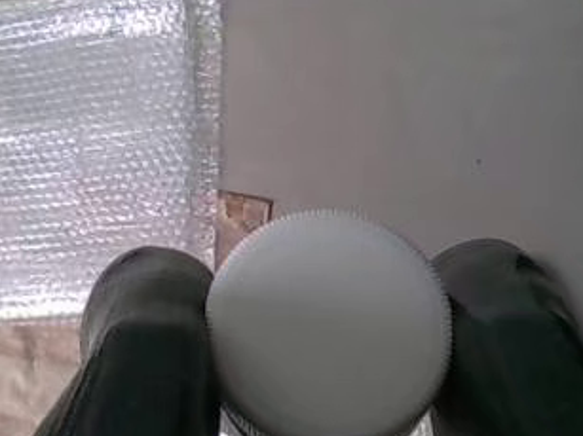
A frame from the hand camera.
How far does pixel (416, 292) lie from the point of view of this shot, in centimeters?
around 8 cm

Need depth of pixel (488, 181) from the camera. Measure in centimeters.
around 61 cm

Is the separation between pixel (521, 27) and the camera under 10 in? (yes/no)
no

